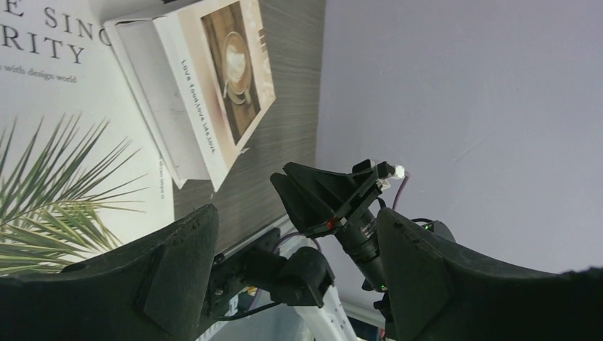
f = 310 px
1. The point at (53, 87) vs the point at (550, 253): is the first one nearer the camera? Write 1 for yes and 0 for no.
1
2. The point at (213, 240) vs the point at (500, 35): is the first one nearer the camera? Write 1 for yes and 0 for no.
1
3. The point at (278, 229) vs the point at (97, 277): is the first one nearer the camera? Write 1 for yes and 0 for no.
0
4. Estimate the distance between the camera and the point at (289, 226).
approx. 664 mm
